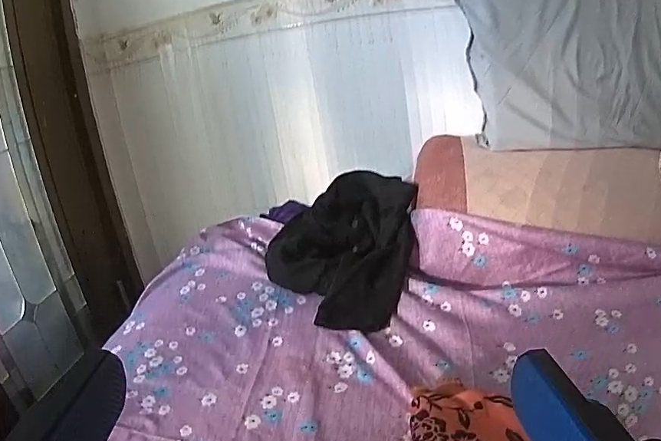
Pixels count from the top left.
Q1. I need the width of the black garment at (348, 247). In mm, please.
A1. 262

Q2. If I drew a straight line from the black garment at (348, 247) to the grey pillow at (574, 64), how long would it be in mm?
A2. 586

